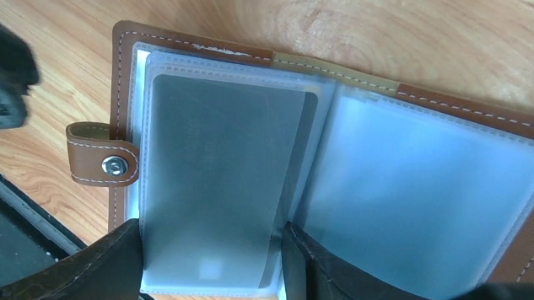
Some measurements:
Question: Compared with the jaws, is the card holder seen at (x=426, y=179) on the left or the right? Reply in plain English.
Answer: To grasp the card holder seen at (x=426, y=179), the jaws have to slide right.

